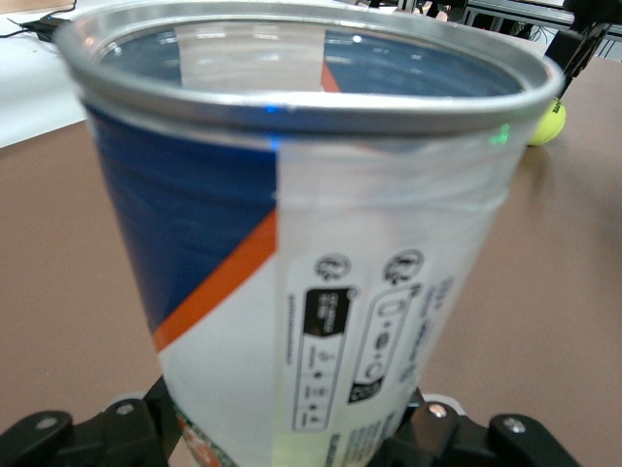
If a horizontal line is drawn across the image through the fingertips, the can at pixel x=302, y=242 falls above it.
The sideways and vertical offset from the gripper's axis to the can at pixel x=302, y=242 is 0.9 cm to the right and 7.0 cm up.
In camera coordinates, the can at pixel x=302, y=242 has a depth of 6.3 cm.
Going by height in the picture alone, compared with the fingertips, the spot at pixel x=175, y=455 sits lower.
